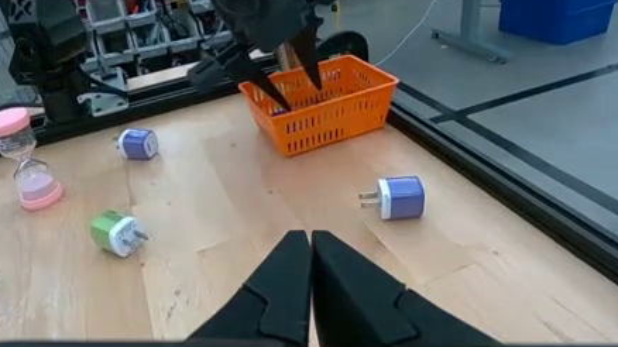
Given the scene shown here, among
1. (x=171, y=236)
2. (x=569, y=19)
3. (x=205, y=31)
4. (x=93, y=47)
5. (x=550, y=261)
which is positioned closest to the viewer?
(x=550, y=261)

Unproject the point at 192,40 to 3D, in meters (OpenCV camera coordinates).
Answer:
(-0.565, -0.644, 2.177)

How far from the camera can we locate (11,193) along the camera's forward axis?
1.588 feet

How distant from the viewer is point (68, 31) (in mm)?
529

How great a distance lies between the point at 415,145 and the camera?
497 mm

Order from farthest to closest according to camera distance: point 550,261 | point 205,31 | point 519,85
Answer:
point 519,85 > point 205,31 > point 550,261

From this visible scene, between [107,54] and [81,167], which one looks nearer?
[81,167]

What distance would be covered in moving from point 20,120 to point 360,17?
357.3 centimetres

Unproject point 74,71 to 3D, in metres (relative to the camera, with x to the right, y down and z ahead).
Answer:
(-0.307, -0.134, 0.572)

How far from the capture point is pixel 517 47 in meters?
2.94

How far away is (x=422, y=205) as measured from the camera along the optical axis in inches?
15.33

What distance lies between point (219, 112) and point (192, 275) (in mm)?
308

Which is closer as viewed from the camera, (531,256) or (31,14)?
(531,256)

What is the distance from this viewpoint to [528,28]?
299.2 centimetres

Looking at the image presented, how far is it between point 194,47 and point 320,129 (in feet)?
6.16

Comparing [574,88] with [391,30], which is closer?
[574,88]

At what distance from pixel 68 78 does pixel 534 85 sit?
242.9 centimetres

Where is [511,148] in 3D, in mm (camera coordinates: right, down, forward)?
(831, -102, 1993)

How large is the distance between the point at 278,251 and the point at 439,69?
285.3 centimetres

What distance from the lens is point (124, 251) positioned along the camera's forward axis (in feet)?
1.23

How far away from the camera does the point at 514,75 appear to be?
2607mm

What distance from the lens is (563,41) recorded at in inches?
112.69

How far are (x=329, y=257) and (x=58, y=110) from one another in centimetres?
59.5
